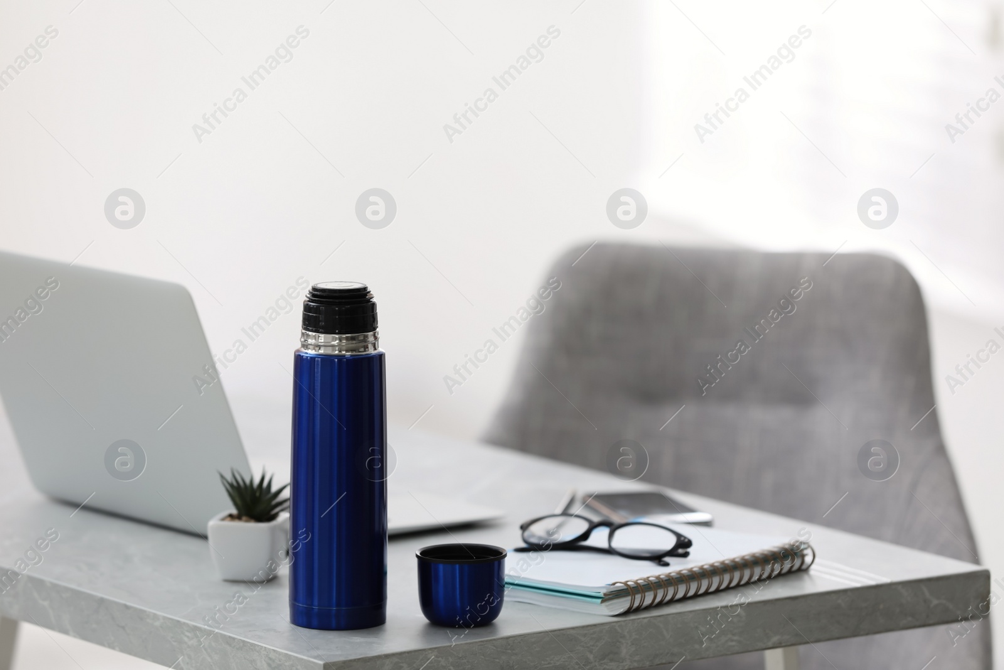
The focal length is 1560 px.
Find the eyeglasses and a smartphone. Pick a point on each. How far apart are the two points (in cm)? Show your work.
Eyeglasses: at (615, 539), depth ≈ 120.8 cm
Smartphone: at (646, 507), depth ≈ 138.1 cm
Difference across the image ≈ 3.9 cm
Depth difference = 138.1 − 120.8 = 17.3 cm
Straight-line distance = √(difference across the image² + depth difference²) = √(3.9² + 17.3²) = 17.7 cm
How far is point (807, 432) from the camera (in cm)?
185.1
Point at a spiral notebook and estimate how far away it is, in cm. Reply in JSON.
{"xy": [650, 579], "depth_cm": 109.2}
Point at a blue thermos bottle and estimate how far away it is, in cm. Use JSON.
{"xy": [337, 465], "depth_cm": 101.6}
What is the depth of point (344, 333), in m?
1.020
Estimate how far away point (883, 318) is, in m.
1.810
